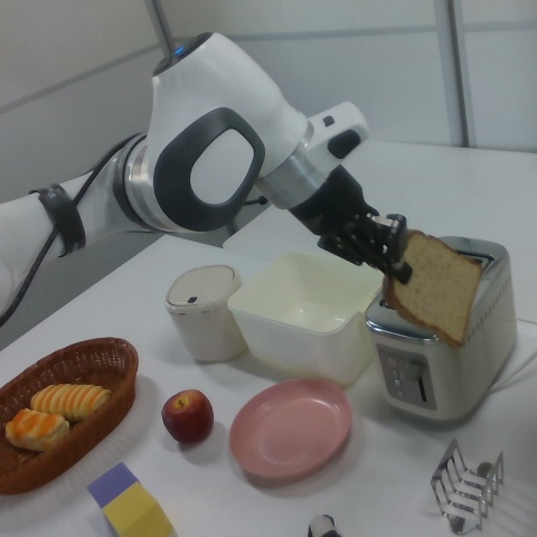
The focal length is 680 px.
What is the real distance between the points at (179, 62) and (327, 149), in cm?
16.0
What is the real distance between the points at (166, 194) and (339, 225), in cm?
19.9
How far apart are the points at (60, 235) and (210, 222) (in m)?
0.145
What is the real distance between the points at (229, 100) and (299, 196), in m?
0.120
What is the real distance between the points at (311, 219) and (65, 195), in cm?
24.1
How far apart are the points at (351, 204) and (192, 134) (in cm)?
19.2
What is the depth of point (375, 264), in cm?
79.4
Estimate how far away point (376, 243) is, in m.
0.769
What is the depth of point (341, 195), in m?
0.703
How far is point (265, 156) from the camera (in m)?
0.645
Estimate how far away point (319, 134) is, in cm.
66.9
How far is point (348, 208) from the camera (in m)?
0.710
